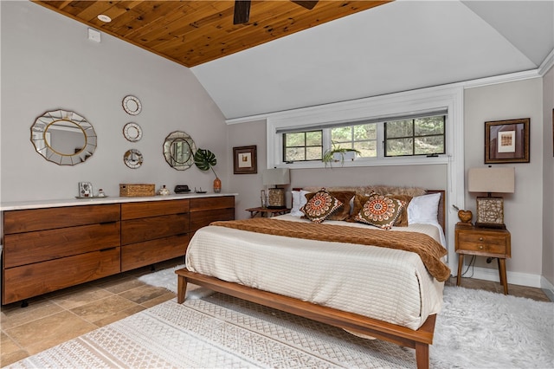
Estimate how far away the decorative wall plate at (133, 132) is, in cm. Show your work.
Opposite edges: (132, 122), (132, 142)
Physical size ≈ 25.9 cm
Size in pixels = 142 - 122 = 20 px
Focal length ≈ 300 px
Depth = focal length · physical size / size in pixels = 300 · 25.9 / 20 = 388.5 cm
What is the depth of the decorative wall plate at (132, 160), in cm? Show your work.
Opposite edges: (123, 159), (143, 159)
Physical size ≈ 26.1 cm
Size in pixels = 143 - 123 = 20 px
Depth = focal length · physical size / size in pixels = 300 · 26.1 / 20 = 391.5 cm
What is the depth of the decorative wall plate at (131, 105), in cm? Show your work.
Opposite edges: (131, 94), (131, 115)
Physical size ≈ 26.4 cm
Size in pixels = 115 - 94 = 21 px
Depth = focal length · physical size / size in pixels = 300 · 26.4 / 21 = 377.1 cm
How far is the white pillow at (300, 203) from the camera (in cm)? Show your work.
Opposite edges: (301, 189), (294, 216)
Physical size ≈ 36.6 cm
Size in pixels = √((301 - 294)² + (216 - 189)²) = 28 px
Depth = focal length · physical size / size in pixels = 300 · 36.6 / 28 = 392.1 cm
